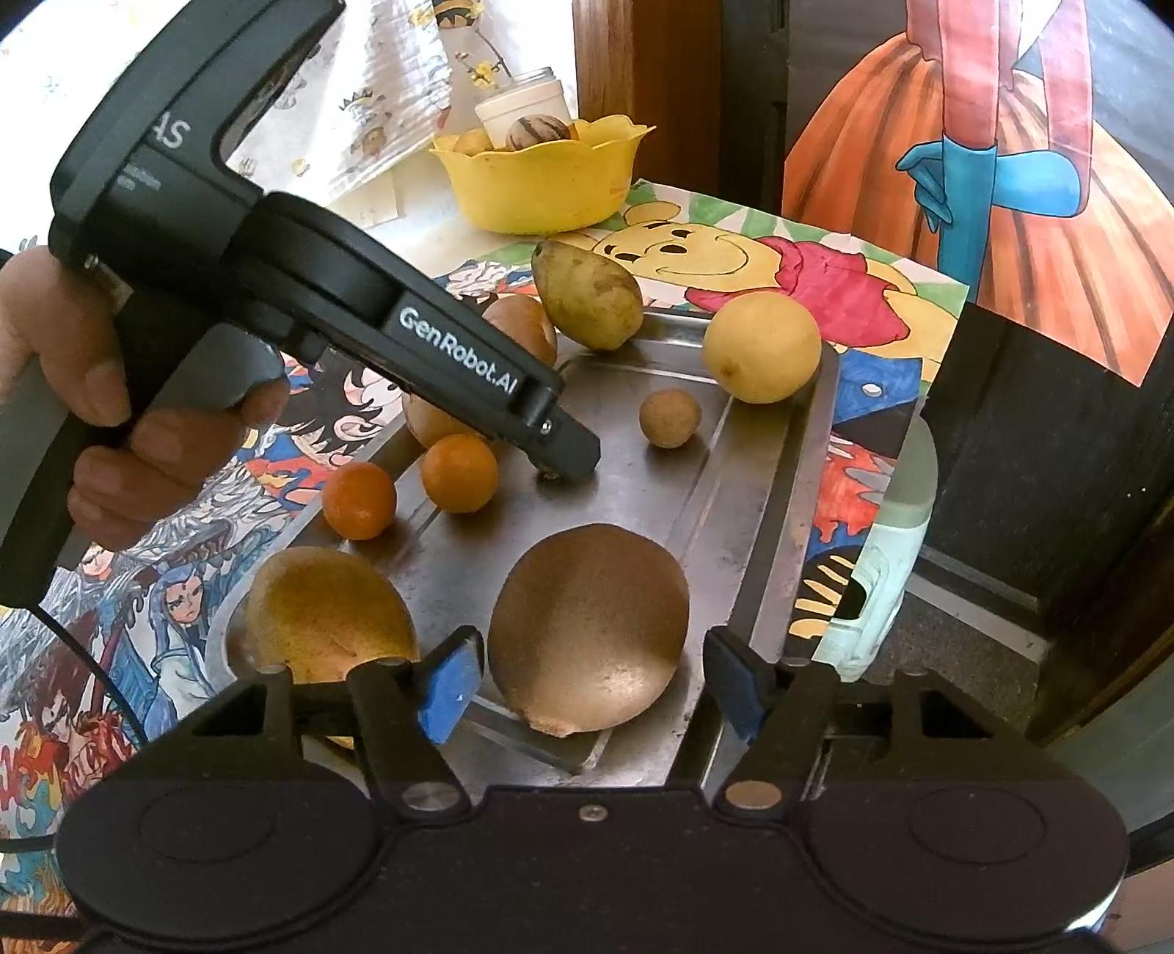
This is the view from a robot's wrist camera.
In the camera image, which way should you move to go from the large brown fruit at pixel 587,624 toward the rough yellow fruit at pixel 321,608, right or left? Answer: left
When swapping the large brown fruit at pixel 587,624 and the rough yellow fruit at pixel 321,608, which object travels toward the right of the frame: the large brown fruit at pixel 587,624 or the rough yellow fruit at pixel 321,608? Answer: the rough yellow fruit
